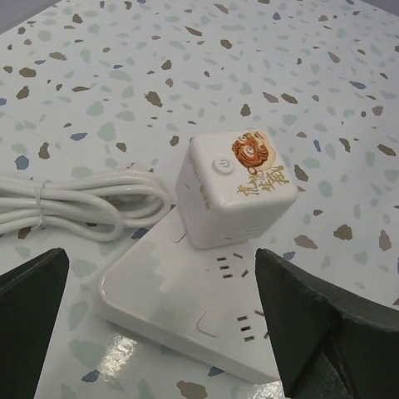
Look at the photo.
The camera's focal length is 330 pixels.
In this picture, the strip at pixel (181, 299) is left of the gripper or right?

I'd say right.

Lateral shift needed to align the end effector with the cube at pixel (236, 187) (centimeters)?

4.1 centimeters to the right, roughly.

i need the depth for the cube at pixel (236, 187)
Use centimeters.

18.2 centimeters from the camera.

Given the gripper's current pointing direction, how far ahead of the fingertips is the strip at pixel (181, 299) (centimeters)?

Roughly 1.0 centimeters ahead of the tips.

